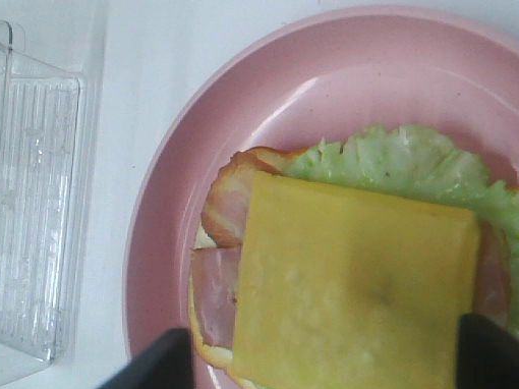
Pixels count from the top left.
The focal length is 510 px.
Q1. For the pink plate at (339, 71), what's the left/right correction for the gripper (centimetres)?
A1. 1.1 centimetres right

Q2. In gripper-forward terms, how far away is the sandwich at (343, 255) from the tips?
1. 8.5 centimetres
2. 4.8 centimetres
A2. 2.

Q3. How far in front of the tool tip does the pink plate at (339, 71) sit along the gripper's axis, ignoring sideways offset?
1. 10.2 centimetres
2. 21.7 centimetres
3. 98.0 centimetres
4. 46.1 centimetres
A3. 1.

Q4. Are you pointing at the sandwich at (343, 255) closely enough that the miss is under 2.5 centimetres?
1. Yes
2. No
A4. 1.

